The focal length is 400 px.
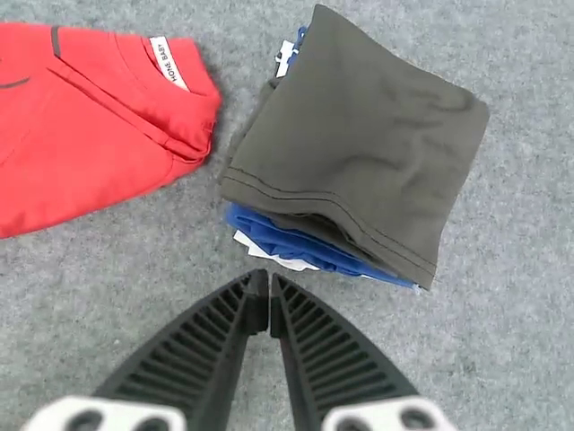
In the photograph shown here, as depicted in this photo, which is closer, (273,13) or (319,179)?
(319,179)

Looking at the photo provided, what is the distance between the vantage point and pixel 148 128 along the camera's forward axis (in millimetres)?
262

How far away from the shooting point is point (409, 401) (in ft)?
0.250

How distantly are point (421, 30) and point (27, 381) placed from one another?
413 mm

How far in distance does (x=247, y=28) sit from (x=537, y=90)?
0.982 feet

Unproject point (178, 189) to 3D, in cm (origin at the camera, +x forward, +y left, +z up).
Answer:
(29.1, 8.5, 1.9)

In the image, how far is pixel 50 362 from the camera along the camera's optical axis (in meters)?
0.254

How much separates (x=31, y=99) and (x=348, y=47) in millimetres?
212

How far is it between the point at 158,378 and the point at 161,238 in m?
0.211

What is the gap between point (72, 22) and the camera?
281 mm

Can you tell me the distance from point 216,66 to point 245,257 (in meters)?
0.146

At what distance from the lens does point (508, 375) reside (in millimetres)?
360

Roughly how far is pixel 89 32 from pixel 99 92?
0.041m

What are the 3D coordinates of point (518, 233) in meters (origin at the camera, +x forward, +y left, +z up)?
(0.382, -0.210, -0.016)

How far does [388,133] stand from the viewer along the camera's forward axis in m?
0.294

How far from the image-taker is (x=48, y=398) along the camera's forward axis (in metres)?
0.251

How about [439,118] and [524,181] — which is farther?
[524,181]

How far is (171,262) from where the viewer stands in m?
0.283

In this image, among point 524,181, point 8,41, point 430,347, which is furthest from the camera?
point 524,181

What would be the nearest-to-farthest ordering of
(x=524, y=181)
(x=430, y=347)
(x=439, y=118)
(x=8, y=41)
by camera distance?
1. (x=8, y=41)
2. (x=439, y=118)
3. (x=430, y=347)
4. (x=524, y=181)

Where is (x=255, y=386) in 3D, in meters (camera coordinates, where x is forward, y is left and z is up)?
(0.291, 0.029, -0.122)

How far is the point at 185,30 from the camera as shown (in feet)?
1.002

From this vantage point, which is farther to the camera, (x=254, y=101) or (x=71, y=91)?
(x=254, y=101)
